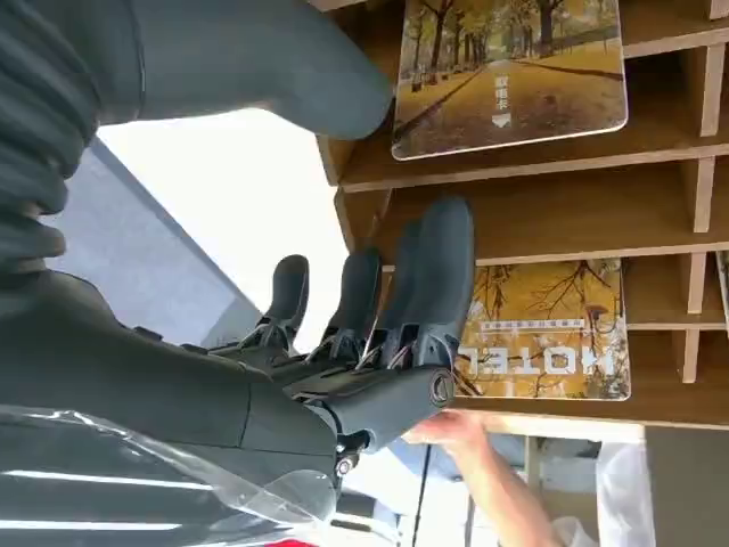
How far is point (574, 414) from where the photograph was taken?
154 millimetres

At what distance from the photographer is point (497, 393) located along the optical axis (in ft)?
0.467

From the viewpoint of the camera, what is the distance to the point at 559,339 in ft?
0.459

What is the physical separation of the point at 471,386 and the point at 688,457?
0.231 meters

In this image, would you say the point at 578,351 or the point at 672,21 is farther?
the point at 578,351

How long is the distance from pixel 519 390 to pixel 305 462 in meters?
0.074

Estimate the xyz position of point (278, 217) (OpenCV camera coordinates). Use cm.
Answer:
(-5.7, -3.8, 33.4)

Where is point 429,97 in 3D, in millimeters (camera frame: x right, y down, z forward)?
(16, -43, 121)

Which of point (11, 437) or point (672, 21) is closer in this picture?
point (11, 437)

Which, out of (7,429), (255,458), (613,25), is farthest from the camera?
(613,25)

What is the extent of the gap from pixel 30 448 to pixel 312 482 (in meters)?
0.046

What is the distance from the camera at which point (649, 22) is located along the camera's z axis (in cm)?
10.4

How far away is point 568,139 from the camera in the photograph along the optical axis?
0.123 meters

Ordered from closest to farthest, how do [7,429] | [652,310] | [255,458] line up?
[7,429] < [255,458] < [652,310]

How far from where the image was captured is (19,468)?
0.065 m

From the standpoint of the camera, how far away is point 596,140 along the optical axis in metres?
0.120

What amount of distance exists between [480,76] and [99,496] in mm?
112

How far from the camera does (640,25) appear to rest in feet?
0.341

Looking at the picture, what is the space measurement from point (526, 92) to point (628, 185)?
50 mm

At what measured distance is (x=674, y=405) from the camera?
142mm

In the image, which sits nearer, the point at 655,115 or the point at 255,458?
the point at 255,458

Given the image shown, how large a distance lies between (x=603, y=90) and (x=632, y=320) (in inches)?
2.68

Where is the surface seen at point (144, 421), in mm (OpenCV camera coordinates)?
(-32, 21, 73)
